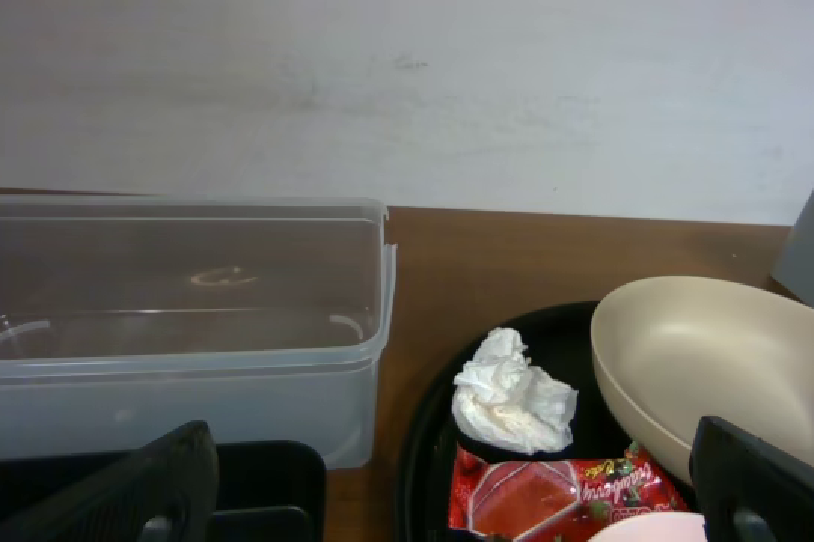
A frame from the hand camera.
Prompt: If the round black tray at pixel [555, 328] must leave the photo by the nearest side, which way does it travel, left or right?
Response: right

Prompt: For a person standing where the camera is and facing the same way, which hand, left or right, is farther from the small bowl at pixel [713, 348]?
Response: left

